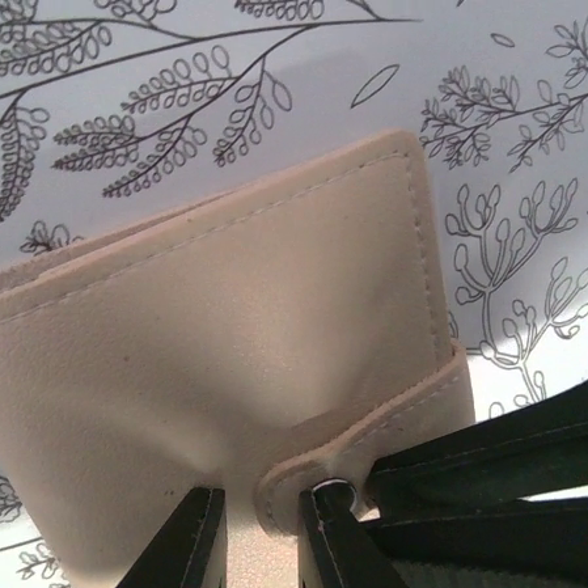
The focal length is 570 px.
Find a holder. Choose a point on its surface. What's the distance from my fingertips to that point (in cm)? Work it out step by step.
Where the fingertips would meet: at (264, 517), depth ≈ 9.5 cm
Holder: at (220, 328), depth ≈ 8.2 cm
Forward = object depth - fingertip depth = 8.2 - 9.5 = -1.3 cm
Right of the fingertips ≈ -0.7 cm
Down from the fingertips ≈ -3.2 cm
Total distance = √(forward² + right² + down²) = √((-1.3)² + (-0.7)² + (-3.2)²) = 3.5 cm
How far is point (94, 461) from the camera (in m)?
0.083
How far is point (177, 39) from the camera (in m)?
0.082
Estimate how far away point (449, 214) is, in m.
0.110
